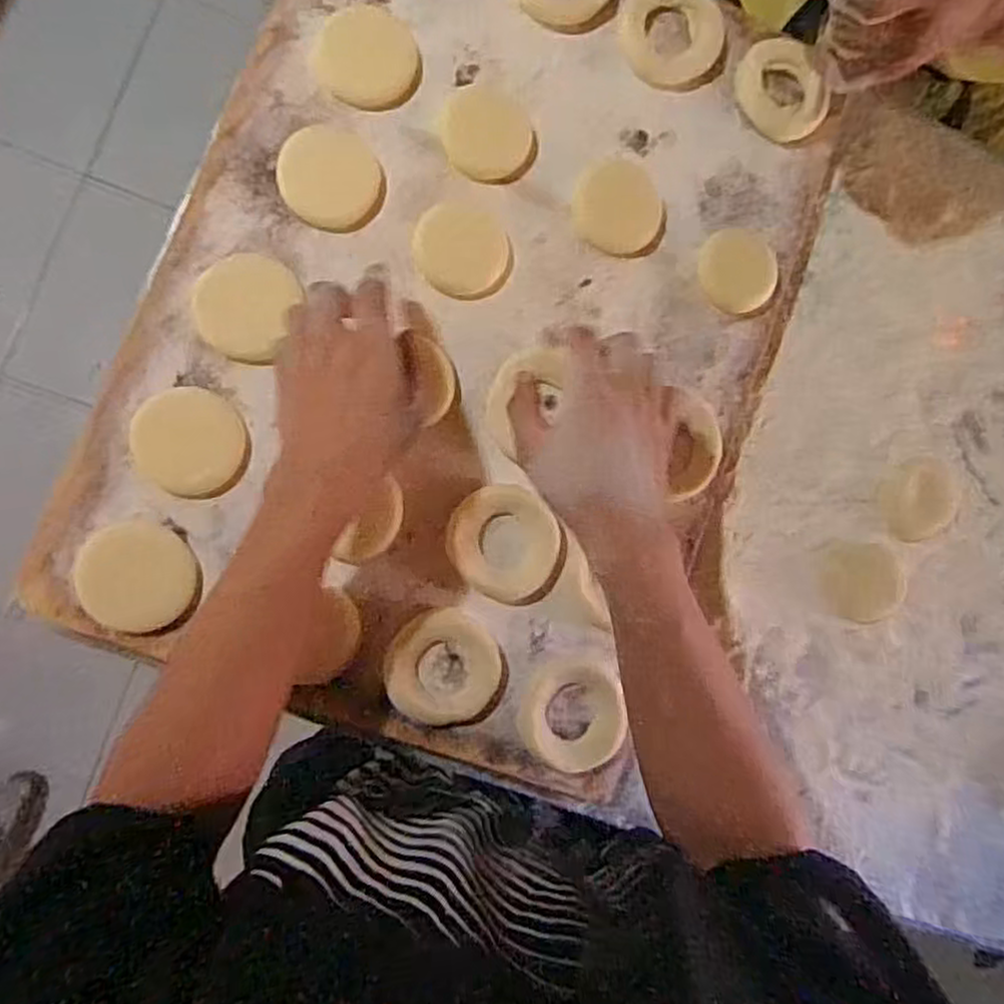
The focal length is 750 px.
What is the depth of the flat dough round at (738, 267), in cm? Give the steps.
Opposite edges: (737, 228), (737, 317)
Real span ≈ 6.8 cm
Span in pixels = 317 - 228 = 89 px
Distance = focal length × real span / span in pixels = 750 × 6.8 / 89 = 57.3 cm
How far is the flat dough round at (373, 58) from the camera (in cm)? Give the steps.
Opposite edges: (311, 56), (421, 56)
Real span ≈ 7.8 cm
Span in pixels = 421 - 311 = 110 px
Distance = focal length × real span / span in pixels = 750 × 7.8 / 110 = 53.2 cm
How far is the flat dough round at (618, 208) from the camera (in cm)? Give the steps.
Opposite edges: (620, 156), (620, 258)
Real span ≈ 7.5 cm
Span in pixels = 258 - 156 = 102 px
Distance = focal length × real span / span in pixels = 750 × 7.5 / 102 = 55.1 cm
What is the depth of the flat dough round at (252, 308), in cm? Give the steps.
Opposite edges: (264, 255), (219, 354)
Real span ≈ 7.4 cm
Span in pixels = √((264 - 219)² + (354 - 255)²) = 109 px
Distance = focal length × real span / span in pixels = 750 × 7.4 / 109 = 50.9 cm
